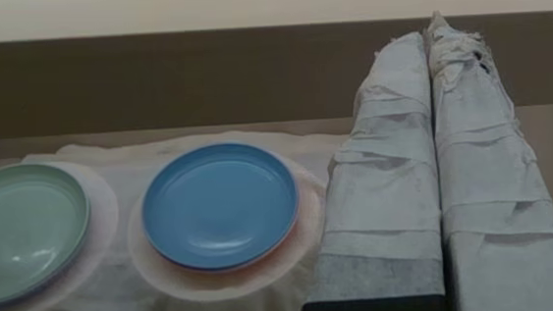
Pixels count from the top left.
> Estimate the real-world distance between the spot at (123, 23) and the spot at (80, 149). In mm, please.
586 millimeters.
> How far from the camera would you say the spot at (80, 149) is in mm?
993 millimeters.
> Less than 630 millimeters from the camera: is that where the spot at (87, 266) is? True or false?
False.
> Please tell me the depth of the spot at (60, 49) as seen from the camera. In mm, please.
442 millimeters.
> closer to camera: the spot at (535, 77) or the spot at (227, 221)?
The spot at (535, 77).
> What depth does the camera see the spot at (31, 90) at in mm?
470 millimeters.
